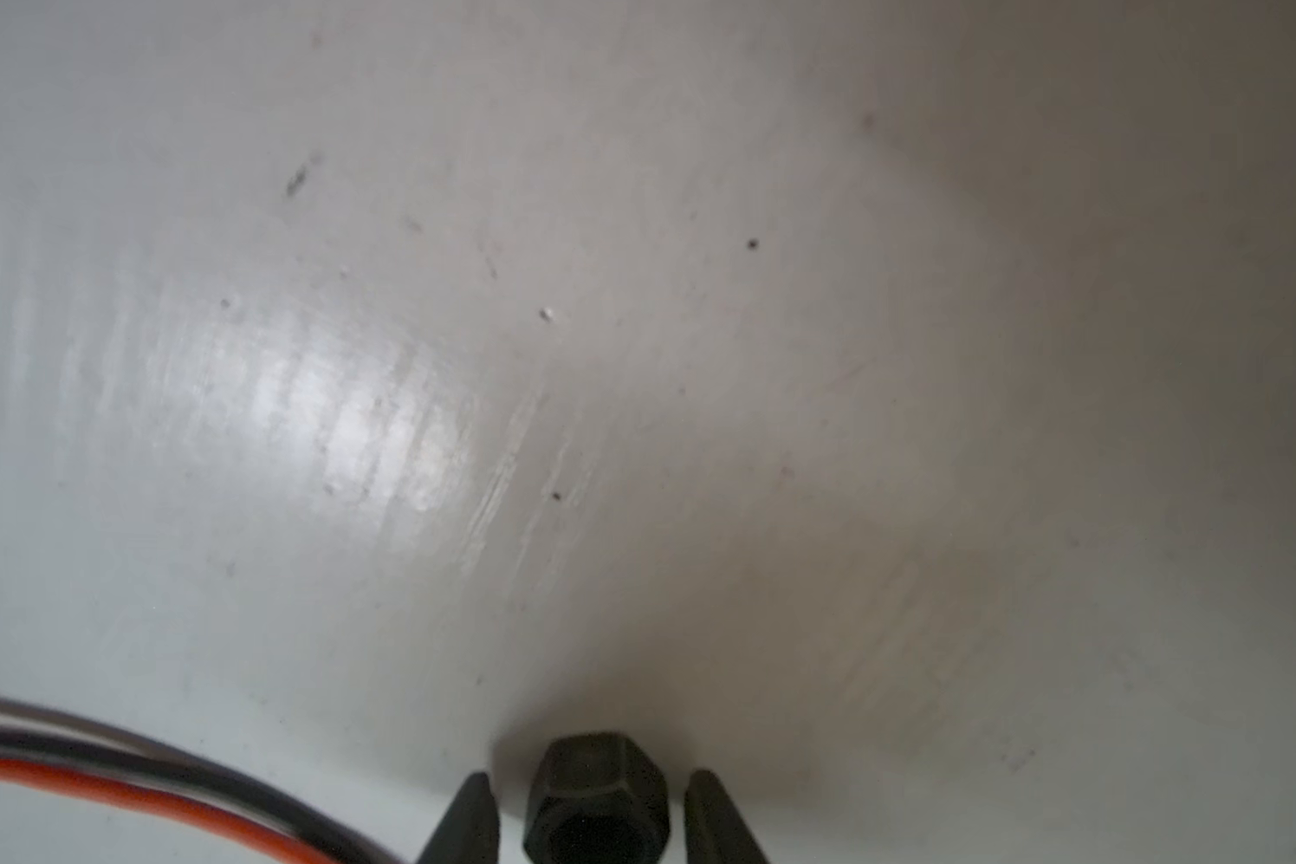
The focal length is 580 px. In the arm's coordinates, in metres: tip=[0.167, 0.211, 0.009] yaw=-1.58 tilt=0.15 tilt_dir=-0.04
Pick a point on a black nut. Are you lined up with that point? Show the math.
Black nut: at (598, 809)
Spot straight below the gripper: (589, 809)
Error right in the picture ≈ 0.002 m
Error up in the picture ≈ 0.007 m
Picture right, in the arm's axes = (cos(yaw), sin(yaw)) = (cos(-1.58), sin(-1.58)) = (-0.009, -1.000)
Picture up, in the arm's axes = (-sin(yaw), cos(yaw)) = (1.000, -0.009)
Move = error right × picture right + error up × picture up = 0.002 × (-0.009, -1.000) + 0.007 × (1.000, -0.009) = (0.007, -0.002) m
New position = tip + move = (0.167, 0.211) + (0.007, -0.002) = (0.174, 0.209) m
Length of the move = √(0.007² + (-0.002)²) = 0.007 m
Lined up (within 0.02 m)? 0.007 < 0.02, so yes
